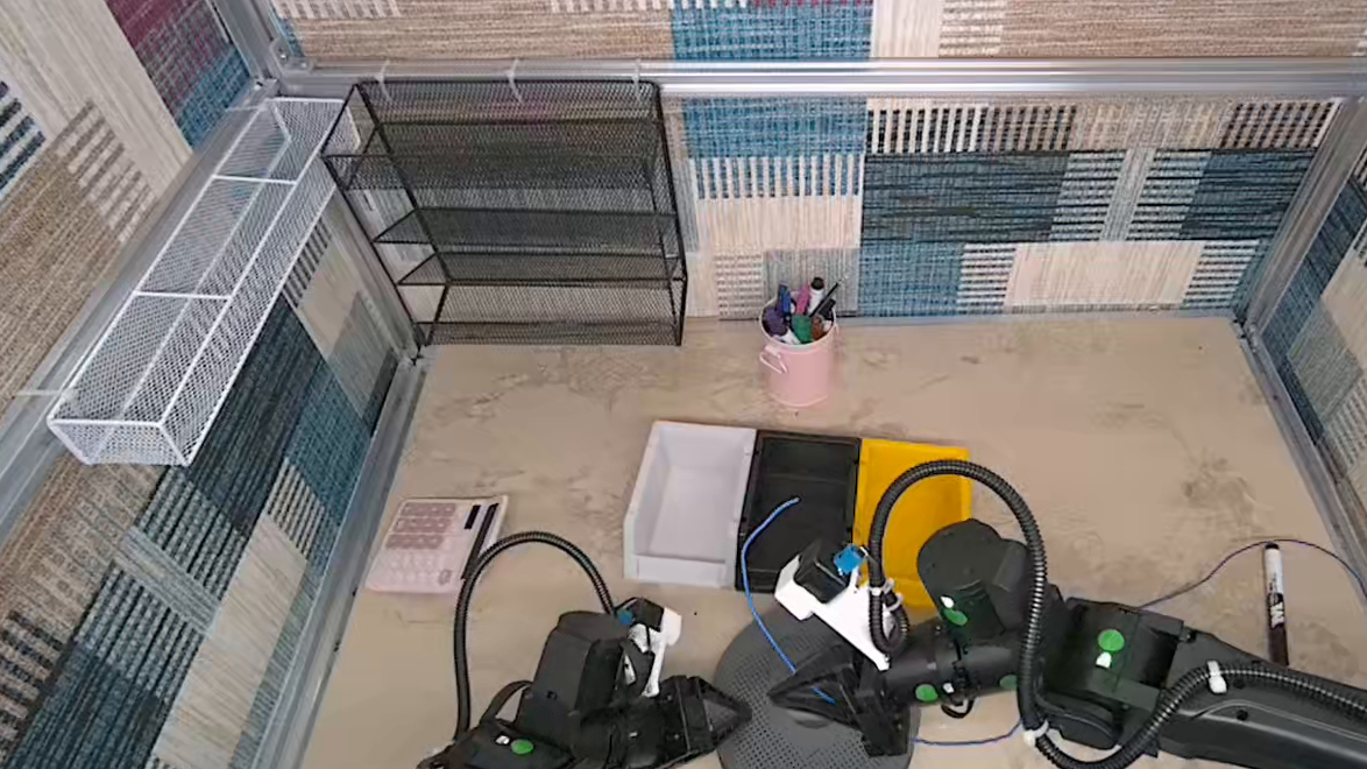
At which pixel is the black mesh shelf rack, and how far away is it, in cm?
(508, 212), 112.8 cm
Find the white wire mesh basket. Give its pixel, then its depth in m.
(150, 392), 0.712 m
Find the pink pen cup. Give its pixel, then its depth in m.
(804, 375), 1.104 m
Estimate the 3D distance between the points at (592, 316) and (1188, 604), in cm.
84.6
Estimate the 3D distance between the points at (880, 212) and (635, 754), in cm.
72.8
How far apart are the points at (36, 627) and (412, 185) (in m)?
0.609
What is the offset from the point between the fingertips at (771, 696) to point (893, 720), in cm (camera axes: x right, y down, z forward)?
8.5, -0.5, -6.5
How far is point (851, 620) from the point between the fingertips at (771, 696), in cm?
11.5
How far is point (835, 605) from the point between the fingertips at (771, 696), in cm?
11.9
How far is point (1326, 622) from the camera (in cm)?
94.9
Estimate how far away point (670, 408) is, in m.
1.157
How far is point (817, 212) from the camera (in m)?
1.152
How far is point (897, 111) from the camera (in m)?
1.043
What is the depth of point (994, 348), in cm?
120.9
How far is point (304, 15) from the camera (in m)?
0.923
